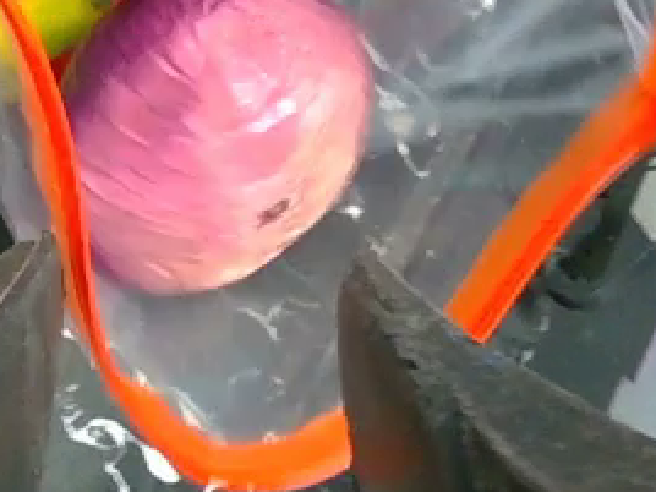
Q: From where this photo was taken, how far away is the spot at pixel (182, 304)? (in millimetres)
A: Approximately 342 mm
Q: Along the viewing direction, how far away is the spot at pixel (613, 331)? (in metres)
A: Approximately 0.479 m
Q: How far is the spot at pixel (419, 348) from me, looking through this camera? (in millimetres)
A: Approximately 106 mm
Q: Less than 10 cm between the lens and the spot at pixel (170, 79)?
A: No
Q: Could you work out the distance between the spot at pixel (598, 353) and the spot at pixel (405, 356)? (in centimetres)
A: Approximately 38.3 cm
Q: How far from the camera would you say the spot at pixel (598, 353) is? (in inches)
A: Approximately 18.5 in
